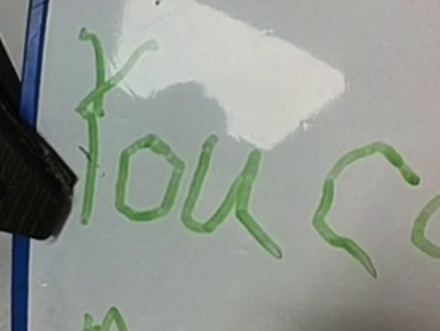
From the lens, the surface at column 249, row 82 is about 4.8 inches away.
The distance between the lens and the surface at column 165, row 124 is 5.1 inches.
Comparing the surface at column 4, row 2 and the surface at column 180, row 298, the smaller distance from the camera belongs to the surface at column 180, row 298.
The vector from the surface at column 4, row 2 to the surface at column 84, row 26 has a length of 16.3 inches.
